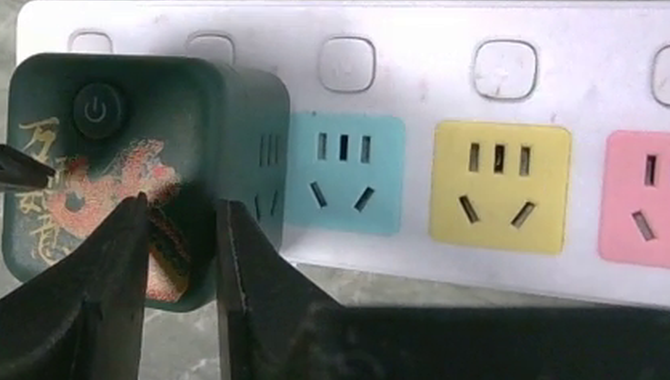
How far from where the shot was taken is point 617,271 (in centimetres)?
19.5

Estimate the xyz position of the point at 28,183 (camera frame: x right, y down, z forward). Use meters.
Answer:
(-0.060, -0.001, 0.129)

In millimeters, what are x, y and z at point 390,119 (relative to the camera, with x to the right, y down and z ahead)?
(15, -20, 199)

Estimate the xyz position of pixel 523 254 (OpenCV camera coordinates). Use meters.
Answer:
(0.049, 0.016, 0.198)

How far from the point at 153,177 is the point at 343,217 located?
0.07 meters

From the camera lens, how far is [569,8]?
0.19 m

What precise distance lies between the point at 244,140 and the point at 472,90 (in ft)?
0.22

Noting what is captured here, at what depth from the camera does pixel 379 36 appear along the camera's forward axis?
0.20 meters

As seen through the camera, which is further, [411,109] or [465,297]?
[465,297]

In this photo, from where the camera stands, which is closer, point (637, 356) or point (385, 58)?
point (637, 356)

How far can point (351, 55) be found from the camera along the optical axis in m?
0.20

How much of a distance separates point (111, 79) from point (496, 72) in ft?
0.33

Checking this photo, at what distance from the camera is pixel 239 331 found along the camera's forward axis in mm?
82

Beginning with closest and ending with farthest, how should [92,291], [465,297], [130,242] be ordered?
[92,291]
[130,242]
[465,297]

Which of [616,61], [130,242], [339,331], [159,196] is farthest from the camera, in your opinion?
[616,61]

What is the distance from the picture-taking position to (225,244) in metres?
0.12

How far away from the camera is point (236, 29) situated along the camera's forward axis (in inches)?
8.01

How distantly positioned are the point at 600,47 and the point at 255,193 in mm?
95

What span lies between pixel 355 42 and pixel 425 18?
20mm

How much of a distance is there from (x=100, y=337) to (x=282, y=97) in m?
0.12

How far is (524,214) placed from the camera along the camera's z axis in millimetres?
197

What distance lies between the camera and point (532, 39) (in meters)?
0.19
